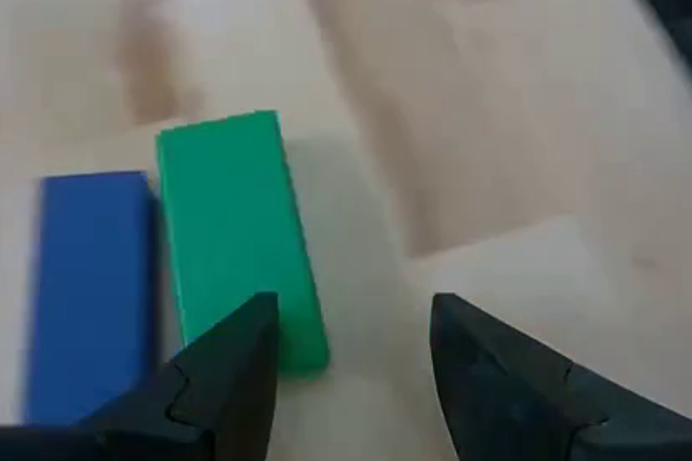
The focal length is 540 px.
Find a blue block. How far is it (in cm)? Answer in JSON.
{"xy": [91, 289], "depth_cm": 11.4}
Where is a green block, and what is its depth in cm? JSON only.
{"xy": [233, 222], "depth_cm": 11.8}
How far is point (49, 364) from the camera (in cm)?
10.8
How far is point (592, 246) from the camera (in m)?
0.137
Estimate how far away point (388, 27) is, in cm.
15.9
